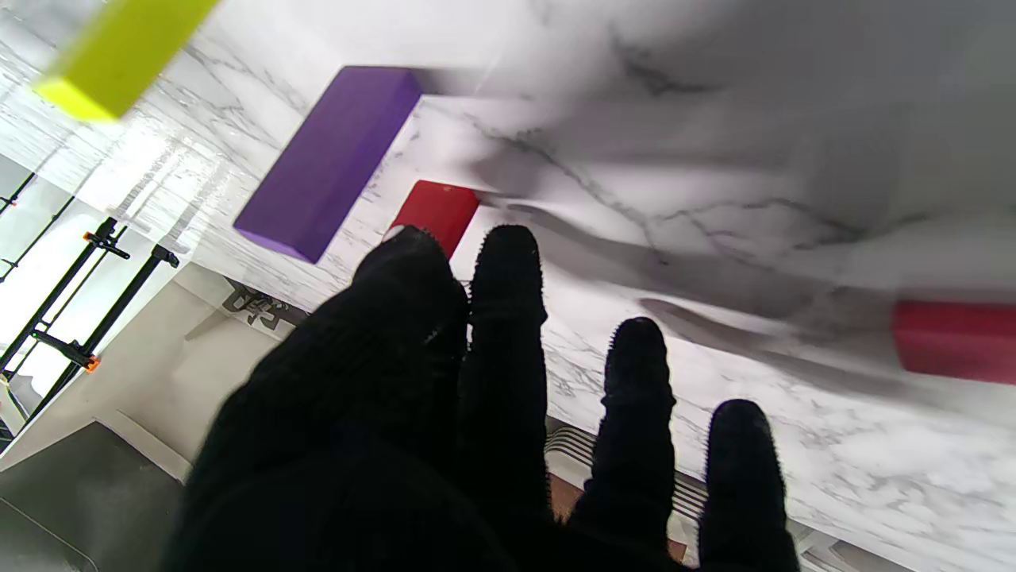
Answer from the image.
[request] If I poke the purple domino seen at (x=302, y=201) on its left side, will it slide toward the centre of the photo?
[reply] yes
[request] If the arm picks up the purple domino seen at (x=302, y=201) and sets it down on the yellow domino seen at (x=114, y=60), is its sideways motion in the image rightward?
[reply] no
